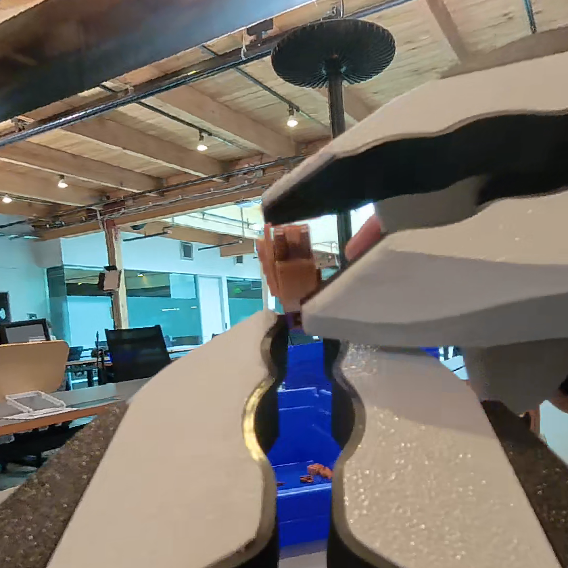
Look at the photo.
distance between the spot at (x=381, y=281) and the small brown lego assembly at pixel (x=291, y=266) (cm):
2.9
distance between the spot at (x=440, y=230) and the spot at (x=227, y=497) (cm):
6.1
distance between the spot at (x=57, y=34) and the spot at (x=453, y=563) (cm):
364.5
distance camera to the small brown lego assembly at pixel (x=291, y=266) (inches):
4.9
